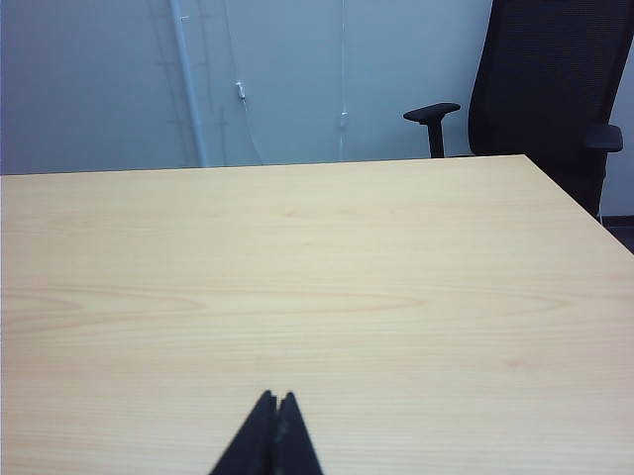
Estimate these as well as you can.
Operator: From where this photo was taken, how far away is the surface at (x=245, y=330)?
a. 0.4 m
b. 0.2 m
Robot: a
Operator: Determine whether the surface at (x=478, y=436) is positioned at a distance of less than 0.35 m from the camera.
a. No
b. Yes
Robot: b
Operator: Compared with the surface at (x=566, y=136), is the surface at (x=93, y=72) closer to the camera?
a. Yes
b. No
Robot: b
